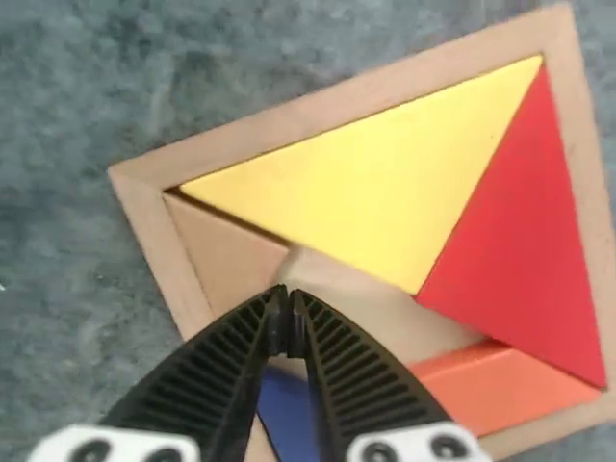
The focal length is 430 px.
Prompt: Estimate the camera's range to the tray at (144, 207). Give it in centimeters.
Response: 11.0

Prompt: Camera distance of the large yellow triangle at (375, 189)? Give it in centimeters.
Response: 11.2

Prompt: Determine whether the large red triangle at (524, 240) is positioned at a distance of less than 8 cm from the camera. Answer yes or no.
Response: No.

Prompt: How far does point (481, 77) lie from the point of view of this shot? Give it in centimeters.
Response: 10.7

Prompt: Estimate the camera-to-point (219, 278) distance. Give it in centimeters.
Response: 11.7

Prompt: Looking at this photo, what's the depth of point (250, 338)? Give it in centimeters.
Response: 10.6

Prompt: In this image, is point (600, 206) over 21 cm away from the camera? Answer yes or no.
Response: No.

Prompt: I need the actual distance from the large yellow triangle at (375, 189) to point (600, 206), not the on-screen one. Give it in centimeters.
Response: 6.2

